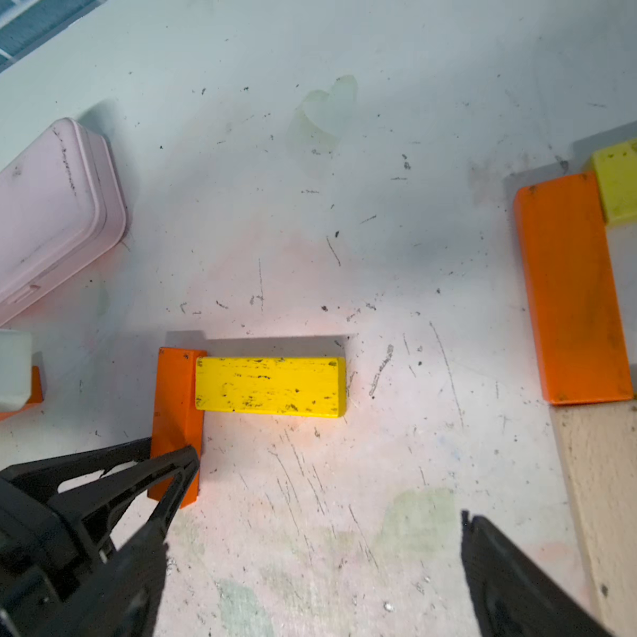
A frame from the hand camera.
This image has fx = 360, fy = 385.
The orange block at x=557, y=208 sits 15.7 cm from the gripper's fingertips.
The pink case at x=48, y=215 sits 26.9 cm from the gripper's fingertips.
